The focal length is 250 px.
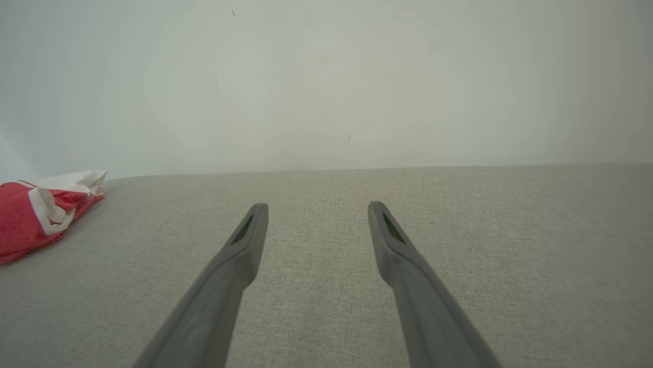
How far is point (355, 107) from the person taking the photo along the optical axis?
47.5 centimetres

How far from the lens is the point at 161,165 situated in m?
0.660

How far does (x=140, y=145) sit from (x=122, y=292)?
58.7 centimetres

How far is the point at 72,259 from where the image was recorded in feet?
0.852

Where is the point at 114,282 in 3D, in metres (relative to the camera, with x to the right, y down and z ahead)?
(-0.196, 0.072, 0.219)

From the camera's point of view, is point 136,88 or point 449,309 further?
point 136,88

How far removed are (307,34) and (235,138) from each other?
267mm

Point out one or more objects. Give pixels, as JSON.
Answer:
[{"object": "garment", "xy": [41, 209]}]

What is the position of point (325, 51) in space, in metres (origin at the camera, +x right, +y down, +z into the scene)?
(-0.005, -0.271, 0.441)

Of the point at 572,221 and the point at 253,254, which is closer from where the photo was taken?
the point at 253,254

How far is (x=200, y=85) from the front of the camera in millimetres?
525

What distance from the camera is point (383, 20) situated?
15.70 inches

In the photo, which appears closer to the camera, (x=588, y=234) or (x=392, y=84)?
(x=588, y=234)

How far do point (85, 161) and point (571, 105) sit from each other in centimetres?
118.1

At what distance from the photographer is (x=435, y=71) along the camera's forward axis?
41.6cm

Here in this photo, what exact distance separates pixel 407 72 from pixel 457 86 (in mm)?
88

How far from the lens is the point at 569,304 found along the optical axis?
0.491ft

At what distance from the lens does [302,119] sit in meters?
0.512
